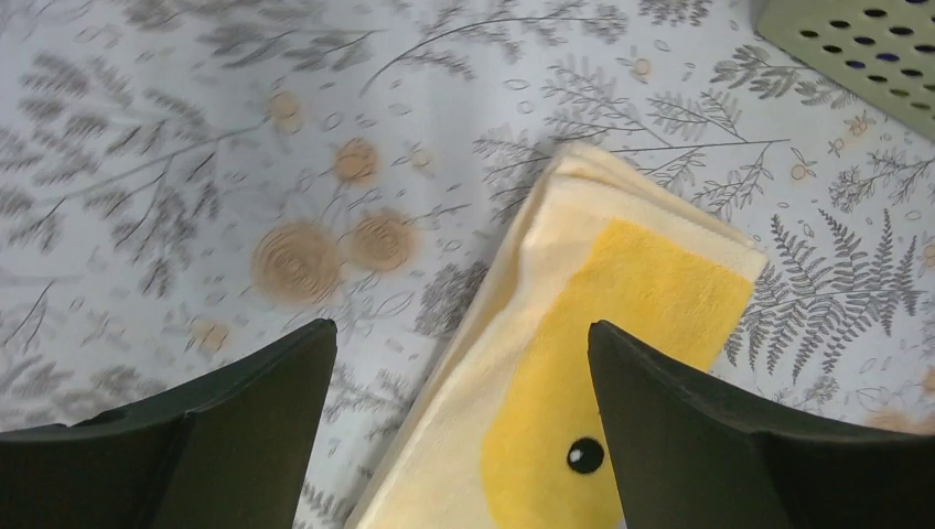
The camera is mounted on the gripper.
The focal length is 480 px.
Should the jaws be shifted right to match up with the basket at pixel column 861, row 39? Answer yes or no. yes
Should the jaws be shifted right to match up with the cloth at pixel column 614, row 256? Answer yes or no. yes
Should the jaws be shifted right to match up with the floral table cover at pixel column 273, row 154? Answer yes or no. no
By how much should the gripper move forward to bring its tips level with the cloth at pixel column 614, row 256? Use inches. 2.8
